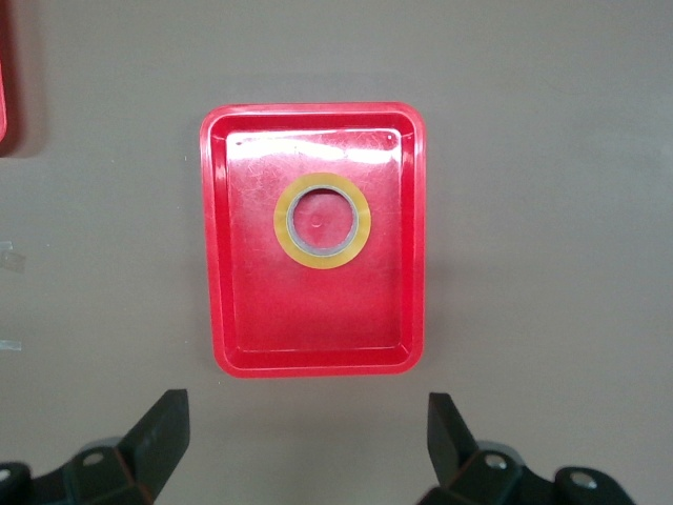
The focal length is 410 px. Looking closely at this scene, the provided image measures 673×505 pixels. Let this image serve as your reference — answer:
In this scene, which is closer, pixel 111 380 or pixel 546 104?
pixel 546 104

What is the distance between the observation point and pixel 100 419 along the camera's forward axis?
54.8 cm

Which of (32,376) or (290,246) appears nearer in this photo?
(290,246)

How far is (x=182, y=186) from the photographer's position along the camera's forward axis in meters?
0.508

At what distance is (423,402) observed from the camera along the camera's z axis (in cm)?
55.6

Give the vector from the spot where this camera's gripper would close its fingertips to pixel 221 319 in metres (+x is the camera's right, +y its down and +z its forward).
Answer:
(-0.134, 0.020, 0.336)

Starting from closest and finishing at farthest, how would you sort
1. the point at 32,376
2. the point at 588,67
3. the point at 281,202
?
the point at 281,202
the point at 588,67
the point at 32,376

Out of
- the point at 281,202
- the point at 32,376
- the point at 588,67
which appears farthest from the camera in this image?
the point at 32,376

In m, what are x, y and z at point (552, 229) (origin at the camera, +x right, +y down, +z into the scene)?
(0.278, -0.032, 0.527)

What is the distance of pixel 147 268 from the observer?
0.522 meters

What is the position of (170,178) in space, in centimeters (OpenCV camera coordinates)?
(-21.0, -9.5, 50.7)

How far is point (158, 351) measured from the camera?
53.7cm

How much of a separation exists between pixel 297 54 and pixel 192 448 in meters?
0.537

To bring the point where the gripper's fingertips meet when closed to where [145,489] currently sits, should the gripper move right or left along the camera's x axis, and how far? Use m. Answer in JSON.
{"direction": "left", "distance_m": 0.044}

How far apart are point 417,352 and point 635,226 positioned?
0.331 meters

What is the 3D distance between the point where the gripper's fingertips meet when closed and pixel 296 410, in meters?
0.422

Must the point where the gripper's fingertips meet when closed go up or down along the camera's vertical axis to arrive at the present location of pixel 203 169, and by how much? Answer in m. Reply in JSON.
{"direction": "up", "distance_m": 0.158}

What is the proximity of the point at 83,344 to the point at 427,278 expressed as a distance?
462 millimetres

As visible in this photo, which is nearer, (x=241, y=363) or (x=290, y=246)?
(x=290, y=246)

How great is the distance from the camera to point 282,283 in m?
0.526

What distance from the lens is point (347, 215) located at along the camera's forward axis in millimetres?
516

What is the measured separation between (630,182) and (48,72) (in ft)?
2.421

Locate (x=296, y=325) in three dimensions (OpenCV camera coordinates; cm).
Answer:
(-5.7, 9.4, 53.5)

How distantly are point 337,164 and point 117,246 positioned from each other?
0.299 metres

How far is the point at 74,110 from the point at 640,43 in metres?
0.700

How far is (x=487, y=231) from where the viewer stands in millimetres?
525

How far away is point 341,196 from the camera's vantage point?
51.2cm
